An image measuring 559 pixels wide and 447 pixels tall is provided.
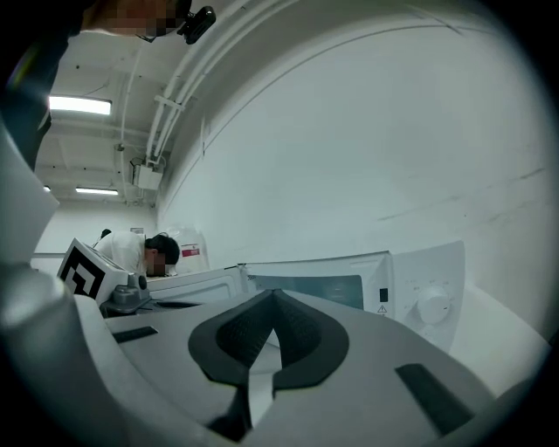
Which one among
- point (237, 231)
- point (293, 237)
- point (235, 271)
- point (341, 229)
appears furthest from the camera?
point (237, 231)

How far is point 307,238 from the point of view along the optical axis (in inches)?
20.99

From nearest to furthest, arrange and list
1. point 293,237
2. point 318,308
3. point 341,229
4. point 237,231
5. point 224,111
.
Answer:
point 318,308 < point 341,229 < point 293,237 < point 237,231 < point 224,111

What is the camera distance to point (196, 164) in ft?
4.124

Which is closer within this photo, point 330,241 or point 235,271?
point 235,271

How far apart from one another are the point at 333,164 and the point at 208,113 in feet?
5.861

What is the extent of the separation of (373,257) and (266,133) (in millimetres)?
806

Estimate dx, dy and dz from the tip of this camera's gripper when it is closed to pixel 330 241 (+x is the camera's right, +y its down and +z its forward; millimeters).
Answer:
(199, 18, 372)

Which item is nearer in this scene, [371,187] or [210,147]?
[371,187]

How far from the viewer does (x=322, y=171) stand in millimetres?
497

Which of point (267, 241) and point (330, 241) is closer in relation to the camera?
point (330, 241)

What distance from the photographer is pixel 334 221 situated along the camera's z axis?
18.59 inches

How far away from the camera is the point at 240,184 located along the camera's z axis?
795 mm

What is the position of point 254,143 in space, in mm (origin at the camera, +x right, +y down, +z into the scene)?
(-157, -493, 741)

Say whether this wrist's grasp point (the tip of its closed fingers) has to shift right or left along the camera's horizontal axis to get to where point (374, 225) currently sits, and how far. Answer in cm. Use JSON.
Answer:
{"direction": "right", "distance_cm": 32.6}

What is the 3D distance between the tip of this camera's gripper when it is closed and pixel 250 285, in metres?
0.299

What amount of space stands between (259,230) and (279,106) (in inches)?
29.41

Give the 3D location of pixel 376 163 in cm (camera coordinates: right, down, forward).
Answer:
(33.8, -20.8, 38.2)

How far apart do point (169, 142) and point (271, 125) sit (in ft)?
8.603

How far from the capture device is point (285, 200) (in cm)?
59.9

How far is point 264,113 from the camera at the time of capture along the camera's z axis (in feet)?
2.332

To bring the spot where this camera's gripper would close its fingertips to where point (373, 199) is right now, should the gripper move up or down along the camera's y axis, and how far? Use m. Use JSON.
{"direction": "up", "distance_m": 0.132}

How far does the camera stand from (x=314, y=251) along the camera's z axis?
51.7 cm

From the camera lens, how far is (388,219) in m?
0.364

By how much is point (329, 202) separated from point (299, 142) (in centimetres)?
32.7

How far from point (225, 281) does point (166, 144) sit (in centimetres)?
308.2

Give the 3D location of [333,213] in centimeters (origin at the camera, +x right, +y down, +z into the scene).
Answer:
(20.0, -3.5, 47.3)
